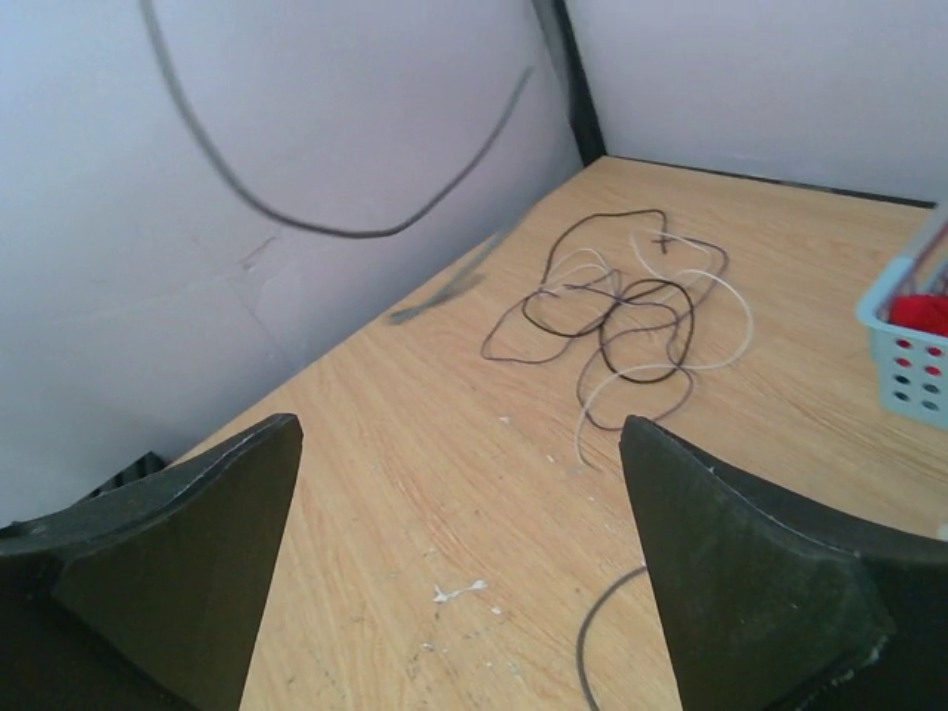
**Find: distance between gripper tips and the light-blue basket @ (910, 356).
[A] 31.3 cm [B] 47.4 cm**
A

